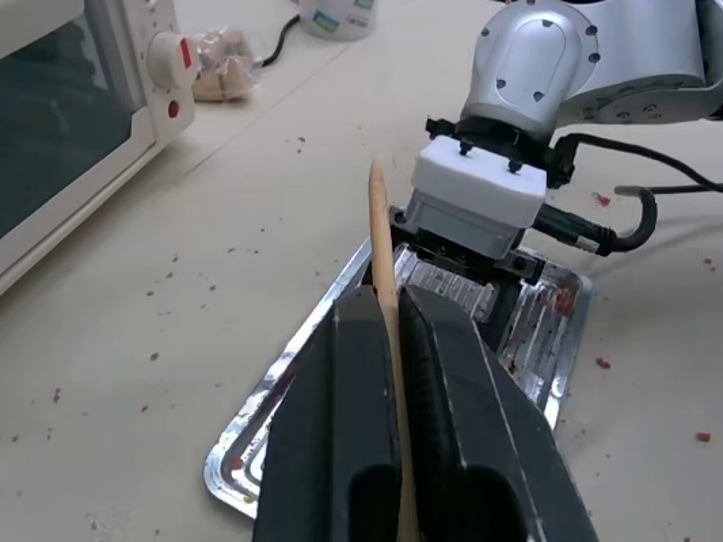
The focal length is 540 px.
Depth-wise, of the spot at column 579, row 292 and the spot at column 472, row 179, the nearer is the spot at column 472, row 179.
Between the spot at column 22, row 293 and the spot at column 497, row 137, the one that lies farther from the camera is the spot at column 22, row 293.
The depth of the spot at column 617, row 313 is 13 inches.
Seen from the camera, the spot at column 23, row 27 lies at a depth of 9 inches.
A string stretched from the spot at column 617, row 313 to the spot at column 579, row 292 would measure 1 inch.
